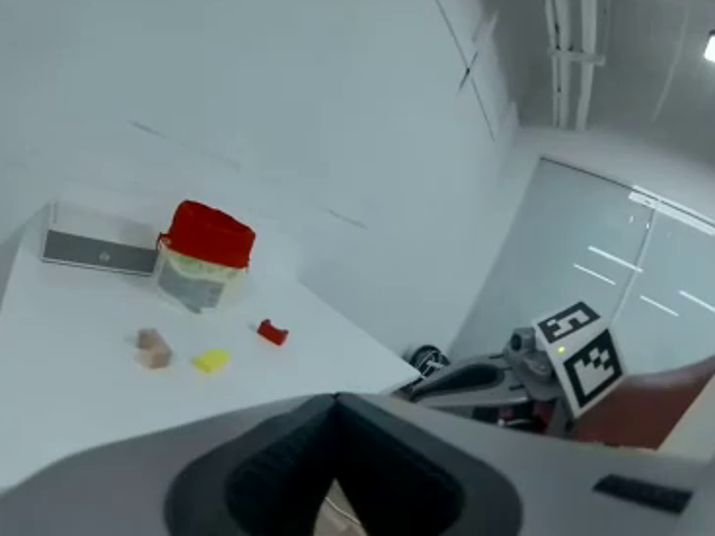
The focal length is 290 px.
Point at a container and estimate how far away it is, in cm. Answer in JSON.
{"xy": [205, 246], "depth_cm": 53.1}
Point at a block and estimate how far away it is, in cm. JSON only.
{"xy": [209, 361], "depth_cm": 43.2}
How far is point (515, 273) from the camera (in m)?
2.272
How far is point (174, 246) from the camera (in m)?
0.528
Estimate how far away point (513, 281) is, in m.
2.274
